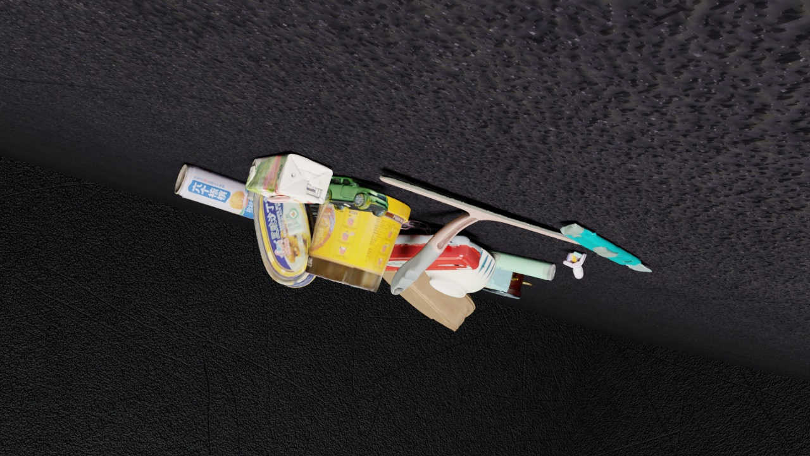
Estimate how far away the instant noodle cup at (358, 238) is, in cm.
72.5
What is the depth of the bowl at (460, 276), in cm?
90.2
